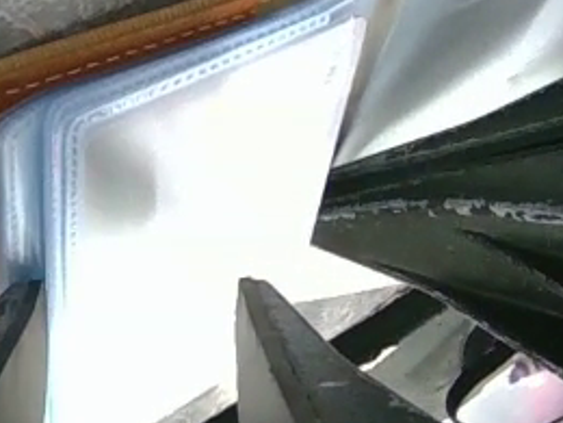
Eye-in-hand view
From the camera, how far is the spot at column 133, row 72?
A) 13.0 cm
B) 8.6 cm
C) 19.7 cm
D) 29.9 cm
A)
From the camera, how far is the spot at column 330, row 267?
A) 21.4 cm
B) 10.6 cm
A)
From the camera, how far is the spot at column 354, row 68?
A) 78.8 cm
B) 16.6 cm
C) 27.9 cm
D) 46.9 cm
B)
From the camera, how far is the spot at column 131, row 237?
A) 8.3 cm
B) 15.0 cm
B)
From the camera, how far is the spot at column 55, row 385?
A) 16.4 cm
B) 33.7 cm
A)
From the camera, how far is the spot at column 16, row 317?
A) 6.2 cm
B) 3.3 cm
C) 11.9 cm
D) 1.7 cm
C)
